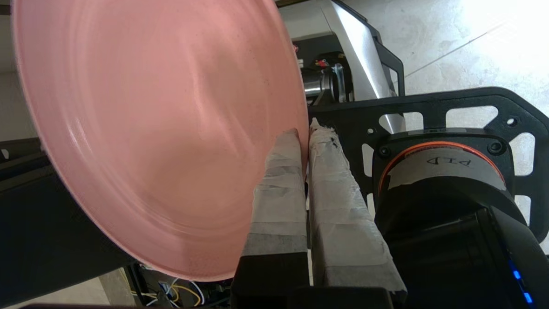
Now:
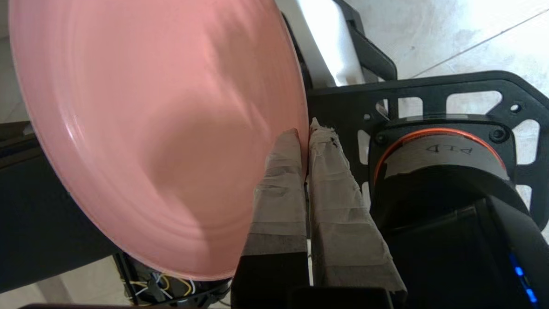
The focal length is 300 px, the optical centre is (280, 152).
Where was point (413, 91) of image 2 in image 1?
[414, 106]
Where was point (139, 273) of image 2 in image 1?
[149, 285]
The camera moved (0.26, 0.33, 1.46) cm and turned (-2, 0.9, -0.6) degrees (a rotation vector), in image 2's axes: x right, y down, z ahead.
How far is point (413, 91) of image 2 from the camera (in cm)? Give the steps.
Same point in image 1: (414, 106)
Lens distortion: small
With the camera's turn undone = (414, 106) rotated by (2, -0.9, 0.6) degrees = (410, 97)
Disparity in y = 97 - 91 = 6 px, too small to triangulate
Estimated depth: about 22.1 cm
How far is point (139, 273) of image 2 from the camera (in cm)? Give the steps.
Same point in image 1: (149, 285)
Lens distortion: small
With the camera's turn undone = (149, 285) rotated by (2, -0.9, 0.6) degrees = (144, 272)
Disparity in x = 144 - 139 = 5 px, too small to triangulate
Estimated depth: about 49.4 cm
